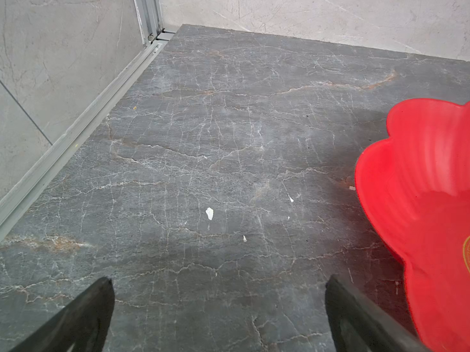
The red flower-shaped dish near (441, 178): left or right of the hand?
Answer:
right
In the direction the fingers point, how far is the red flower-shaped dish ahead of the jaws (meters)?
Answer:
around 0.107 m
